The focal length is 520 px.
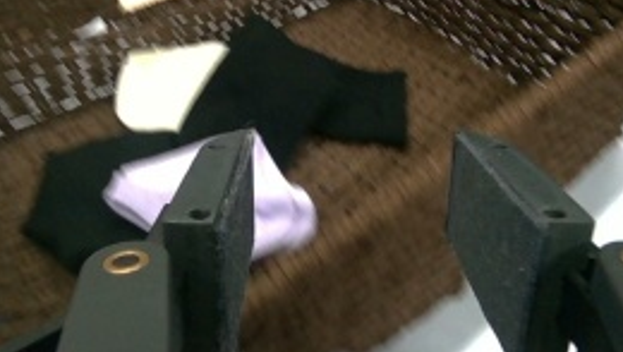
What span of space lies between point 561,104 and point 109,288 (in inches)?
8.19

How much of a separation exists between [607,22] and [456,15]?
0.372 feet

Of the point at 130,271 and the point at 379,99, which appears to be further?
the point at 379,99

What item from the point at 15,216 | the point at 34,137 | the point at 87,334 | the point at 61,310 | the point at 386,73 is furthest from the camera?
the point at 386,73

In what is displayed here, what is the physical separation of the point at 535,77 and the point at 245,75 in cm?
21.4

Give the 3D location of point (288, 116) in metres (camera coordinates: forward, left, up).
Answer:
(0.324, 0.015, 0.038)

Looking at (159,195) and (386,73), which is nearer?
(159,195)

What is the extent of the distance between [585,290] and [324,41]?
37.8 cm

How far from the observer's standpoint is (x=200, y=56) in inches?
14.62

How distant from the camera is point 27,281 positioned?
266 millimetres

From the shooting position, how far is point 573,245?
0.072 meters

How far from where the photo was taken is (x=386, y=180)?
0.325m

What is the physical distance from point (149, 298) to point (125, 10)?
1.048 feet

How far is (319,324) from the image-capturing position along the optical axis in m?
0.187

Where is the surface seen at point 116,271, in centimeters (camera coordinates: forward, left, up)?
(6.6, 2.5, -1.2)

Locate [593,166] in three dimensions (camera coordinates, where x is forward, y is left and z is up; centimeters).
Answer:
(35.4, -18.9, 0.7)

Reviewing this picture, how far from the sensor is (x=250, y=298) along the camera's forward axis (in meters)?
0.134

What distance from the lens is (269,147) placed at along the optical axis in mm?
321

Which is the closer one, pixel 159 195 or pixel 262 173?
pixel 159 195

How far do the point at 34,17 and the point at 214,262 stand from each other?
0.968 ft

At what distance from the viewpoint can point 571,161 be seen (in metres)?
0.300

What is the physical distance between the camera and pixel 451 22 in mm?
416

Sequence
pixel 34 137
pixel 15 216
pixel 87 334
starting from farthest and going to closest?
pixel 34 137, pixel 15 216, pixel 87 334
